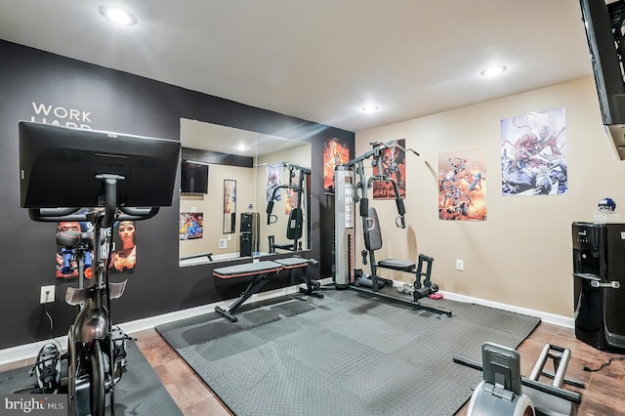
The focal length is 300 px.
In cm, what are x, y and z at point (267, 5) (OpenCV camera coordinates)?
(-29, -128, 188)

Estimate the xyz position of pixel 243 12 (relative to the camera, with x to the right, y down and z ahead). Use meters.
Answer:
(-0.45, -1.28, 1.94)

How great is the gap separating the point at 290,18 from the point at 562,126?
112 inches

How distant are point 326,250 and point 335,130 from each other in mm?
1882

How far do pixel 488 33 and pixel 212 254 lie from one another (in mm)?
3217

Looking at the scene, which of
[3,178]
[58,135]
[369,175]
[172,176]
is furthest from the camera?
[369,175]

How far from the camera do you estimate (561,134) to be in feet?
9.72

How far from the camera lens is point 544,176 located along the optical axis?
10.1ft

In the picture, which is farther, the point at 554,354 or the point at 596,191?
the point at 596,191

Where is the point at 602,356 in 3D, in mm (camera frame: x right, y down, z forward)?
(2221, 1142, 2283)

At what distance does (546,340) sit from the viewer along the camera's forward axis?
259cm

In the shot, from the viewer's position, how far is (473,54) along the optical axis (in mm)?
2451

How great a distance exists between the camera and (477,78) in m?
2.89

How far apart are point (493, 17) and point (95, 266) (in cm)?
275

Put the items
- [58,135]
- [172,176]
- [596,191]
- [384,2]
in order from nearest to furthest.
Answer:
[58,135]
[172,176]
[384,2]
[596,191]

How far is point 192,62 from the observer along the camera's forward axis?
8.41ft

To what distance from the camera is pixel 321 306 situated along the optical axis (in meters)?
3.47

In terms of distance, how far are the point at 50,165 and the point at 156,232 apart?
199cm

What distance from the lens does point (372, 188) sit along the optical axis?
470 centimetres

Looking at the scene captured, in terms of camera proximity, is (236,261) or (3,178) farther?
(236,261)

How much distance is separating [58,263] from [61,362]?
0.88 m

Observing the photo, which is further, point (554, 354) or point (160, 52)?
point (160, 52)

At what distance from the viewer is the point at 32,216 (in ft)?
4.24
